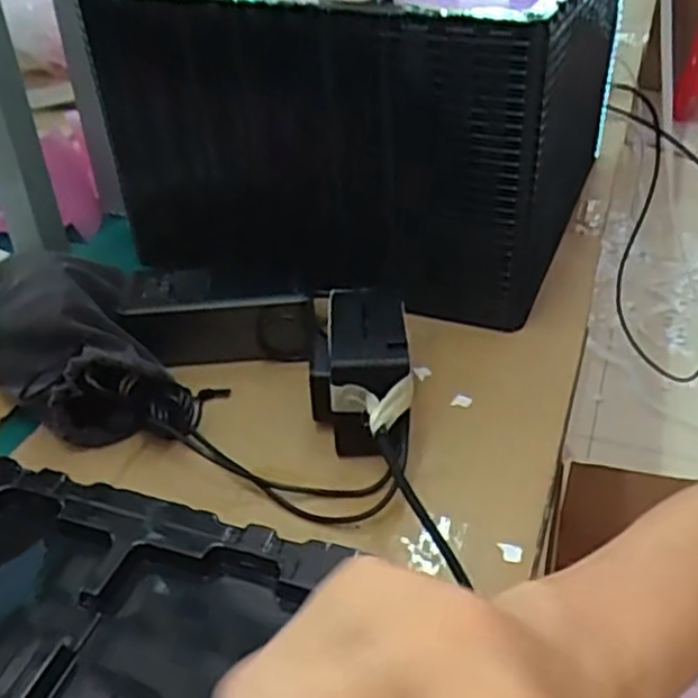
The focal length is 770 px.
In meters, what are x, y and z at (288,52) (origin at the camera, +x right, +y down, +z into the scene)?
(-0.040, -0.197, 0.516)

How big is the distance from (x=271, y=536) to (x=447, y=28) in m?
0.306

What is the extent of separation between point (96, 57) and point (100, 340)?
22.3 centimetres

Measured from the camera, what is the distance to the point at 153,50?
1.829 feet

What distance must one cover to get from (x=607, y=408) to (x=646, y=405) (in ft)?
0.274

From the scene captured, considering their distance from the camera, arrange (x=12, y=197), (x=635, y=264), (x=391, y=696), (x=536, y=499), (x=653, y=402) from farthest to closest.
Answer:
1. (x=635, y=264)
2. (x=653, y=402)
3. (x=12, y=197)
4. (x=536, y=499)
5. (x=391, y=696)

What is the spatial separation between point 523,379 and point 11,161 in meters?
0.406

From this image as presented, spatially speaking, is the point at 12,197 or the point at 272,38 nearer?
the point at 272,38

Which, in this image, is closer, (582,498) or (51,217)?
(51,217)

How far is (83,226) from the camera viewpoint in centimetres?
73.2

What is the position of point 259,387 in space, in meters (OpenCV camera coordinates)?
(-0.061, 0.026, 0.524)

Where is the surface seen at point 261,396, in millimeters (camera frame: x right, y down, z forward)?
(-59, 32, 519)

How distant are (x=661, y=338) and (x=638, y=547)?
1.580 metres

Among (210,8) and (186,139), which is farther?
(186,139)

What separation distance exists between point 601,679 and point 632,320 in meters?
1.668

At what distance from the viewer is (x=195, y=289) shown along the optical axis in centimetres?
53.1

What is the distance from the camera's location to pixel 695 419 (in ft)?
4.911

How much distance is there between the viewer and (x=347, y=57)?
49.9 centimetres

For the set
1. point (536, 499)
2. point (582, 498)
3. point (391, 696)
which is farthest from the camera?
point (582, 498)

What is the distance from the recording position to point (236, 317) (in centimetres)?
52.3

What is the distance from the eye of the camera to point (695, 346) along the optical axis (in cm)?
167.1

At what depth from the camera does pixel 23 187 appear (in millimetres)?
594

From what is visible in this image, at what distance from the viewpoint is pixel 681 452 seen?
1436 millimetres
